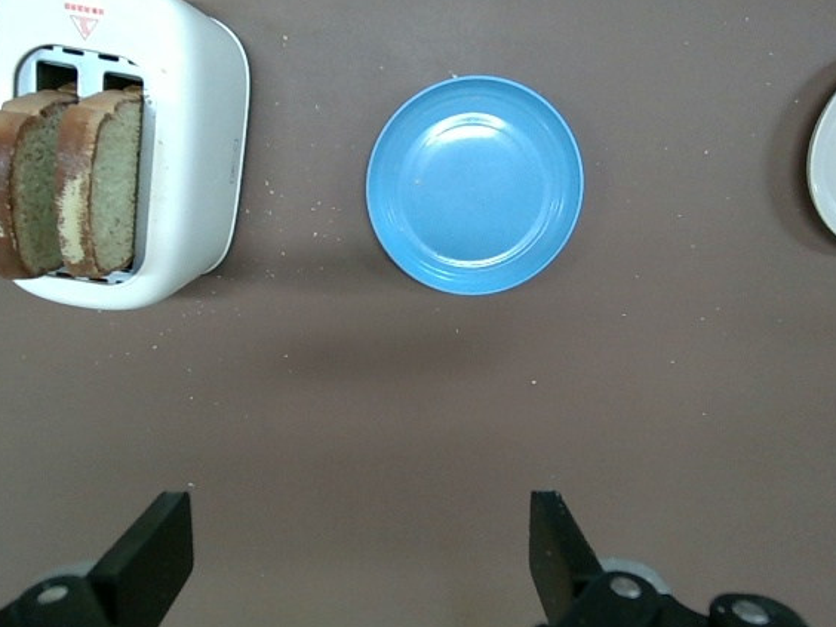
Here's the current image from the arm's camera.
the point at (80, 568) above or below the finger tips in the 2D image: below
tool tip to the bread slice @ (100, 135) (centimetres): 25.6
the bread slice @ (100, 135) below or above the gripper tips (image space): above
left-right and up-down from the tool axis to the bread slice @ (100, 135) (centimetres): left 15.3 and up 13.1
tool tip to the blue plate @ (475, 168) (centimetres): 41.9
